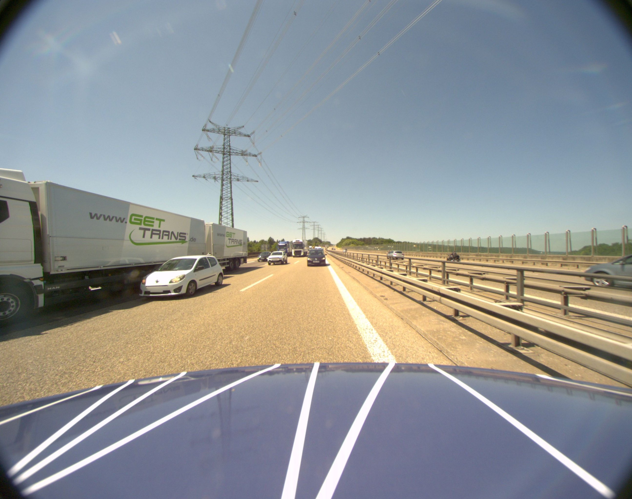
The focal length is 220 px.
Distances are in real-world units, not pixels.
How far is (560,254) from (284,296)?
2973cm

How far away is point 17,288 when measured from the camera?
5606mm

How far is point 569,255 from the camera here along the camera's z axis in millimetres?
21523

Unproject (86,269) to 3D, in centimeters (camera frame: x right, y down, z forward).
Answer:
(-717, 54, 689)

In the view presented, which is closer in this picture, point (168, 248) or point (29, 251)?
point (29, 251)

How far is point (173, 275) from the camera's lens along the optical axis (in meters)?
7.86

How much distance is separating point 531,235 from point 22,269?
125 feet

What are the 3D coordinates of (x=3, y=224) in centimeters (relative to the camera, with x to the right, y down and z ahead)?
(-728, -65, 514)

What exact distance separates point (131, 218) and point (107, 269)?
7.05ft

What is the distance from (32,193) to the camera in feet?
19.3

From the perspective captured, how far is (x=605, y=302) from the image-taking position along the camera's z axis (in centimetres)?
399

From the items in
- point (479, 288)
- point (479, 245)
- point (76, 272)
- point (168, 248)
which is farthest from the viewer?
point (479, 245)

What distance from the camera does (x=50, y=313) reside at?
6.73 m

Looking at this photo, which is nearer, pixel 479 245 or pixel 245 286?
pixel 245 286

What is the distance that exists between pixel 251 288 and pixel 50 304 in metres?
5.87

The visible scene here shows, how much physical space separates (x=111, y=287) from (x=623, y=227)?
33660 mm

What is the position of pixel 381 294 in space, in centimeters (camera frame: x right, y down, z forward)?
(219, 144, 758)

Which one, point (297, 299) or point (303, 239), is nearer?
point (297, 299)

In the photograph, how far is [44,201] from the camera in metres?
5.79

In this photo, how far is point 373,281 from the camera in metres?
10.7

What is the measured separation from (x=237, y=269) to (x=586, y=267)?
31332mm

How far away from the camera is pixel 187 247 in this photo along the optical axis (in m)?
12.2

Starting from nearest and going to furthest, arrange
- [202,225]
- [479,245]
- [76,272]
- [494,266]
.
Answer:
[76,272] < [202,225] < [494,266] < [479,245]
